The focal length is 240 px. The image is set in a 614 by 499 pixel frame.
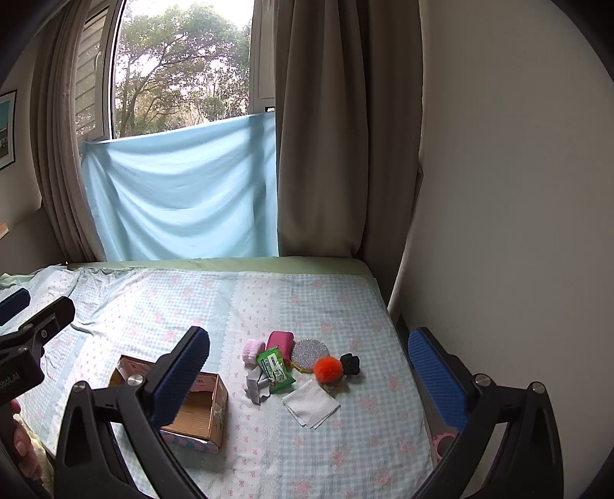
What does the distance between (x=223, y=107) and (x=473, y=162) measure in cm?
105.6

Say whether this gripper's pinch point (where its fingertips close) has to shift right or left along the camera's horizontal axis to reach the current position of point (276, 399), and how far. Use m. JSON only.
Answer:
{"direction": "left", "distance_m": 0.082}

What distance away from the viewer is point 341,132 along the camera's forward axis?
73.6 cm

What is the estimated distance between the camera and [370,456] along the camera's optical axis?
393 millimetres

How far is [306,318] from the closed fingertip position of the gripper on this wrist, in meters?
0.657

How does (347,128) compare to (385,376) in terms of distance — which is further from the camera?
(347,128)

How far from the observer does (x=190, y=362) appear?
89 mm

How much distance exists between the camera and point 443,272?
697 mm

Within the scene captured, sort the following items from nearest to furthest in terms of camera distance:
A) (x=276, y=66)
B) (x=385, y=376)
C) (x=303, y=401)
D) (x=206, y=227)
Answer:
(x=303, y=401) → (x=385, y=376) → (x=276, y=66) → (x=206, y=227)

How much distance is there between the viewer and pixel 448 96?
0.516 meters

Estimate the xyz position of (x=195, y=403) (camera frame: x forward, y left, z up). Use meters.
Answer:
(0.493, 0.298, -0.374)

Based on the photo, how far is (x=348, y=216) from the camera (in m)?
0.938

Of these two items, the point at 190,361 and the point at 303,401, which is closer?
the point at 190,361

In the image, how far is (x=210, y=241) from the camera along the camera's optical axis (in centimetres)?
124.4

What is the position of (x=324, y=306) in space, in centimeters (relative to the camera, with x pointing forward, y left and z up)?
(81.1, -5.8, -15.2)

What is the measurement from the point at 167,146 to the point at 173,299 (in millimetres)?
763

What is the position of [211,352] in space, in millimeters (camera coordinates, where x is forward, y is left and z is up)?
(643, 294, -274)

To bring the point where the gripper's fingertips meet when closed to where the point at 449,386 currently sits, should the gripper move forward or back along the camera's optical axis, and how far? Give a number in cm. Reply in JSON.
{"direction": "back", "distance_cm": 5.9}

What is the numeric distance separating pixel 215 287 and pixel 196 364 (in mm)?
846

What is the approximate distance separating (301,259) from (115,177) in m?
1.190

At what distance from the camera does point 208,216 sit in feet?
3.825

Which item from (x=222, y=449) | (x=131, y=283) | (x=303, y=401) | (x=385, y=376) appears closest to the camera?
(x=222, y=449)

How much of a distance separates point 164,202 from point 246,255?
0.572 m

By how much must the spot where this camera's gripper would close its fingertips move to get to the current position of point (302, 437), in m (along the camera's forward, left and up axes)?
(0.319, 0.012, -0.377)

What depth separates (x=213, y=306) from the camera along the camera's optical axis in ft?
2.627

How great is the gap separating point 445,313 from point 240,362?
2.181 ft

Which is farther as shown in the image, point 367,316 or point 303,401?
point 367,316
